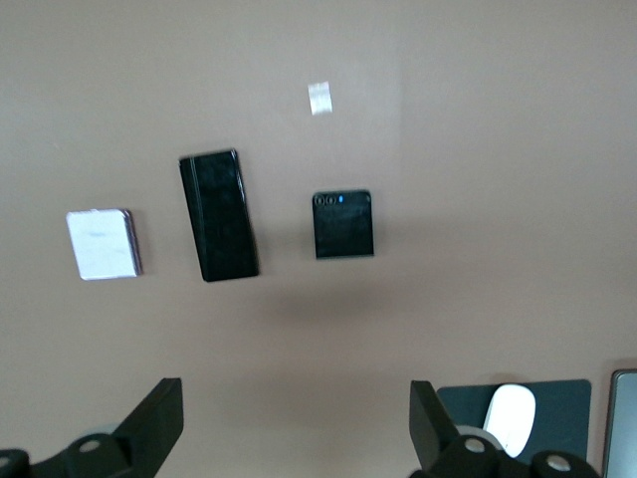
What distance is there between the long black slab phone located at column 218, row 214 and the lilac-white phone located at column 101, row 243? Roughly 6.1 in.
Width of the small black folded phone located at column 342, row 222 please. Approximately 2.8 in.
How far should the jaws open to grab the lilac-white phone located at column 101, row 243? The lilac-white phone located at column 101, row 243: about 3.1 in.
